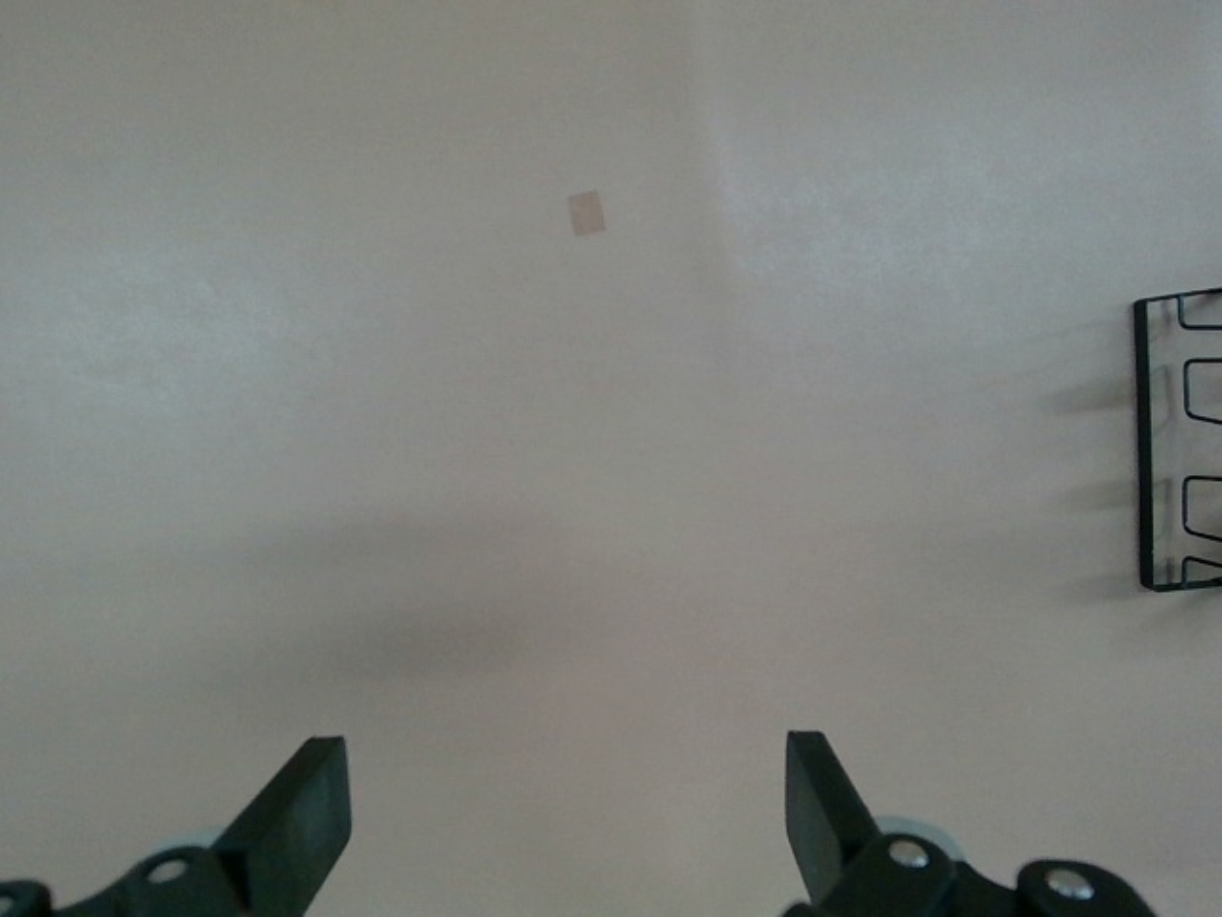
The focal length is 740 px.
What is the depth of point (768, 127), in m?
0.54
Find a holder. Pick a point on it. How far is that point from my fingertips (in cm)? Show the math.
Where the fingertips would meet: at (570, 746), depth ≈ 16.4 cm
Holder: at (1146, 440), depth ≈ 56.0 cm
Ahead = object depth − fingertip depth = 56.0 − 16.4 = 39.6 cm
Right of the fingertips ≈ 41.5 cm
Down from the fingertips ≈ -8.2 cm
Total distance = √(ahead² + right² + down²) = √(39.6² + 41.5² + (-8.2)²) = 57.9 cm
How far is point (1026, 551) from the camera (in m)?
0.58
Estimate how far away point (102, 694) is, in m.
0.60
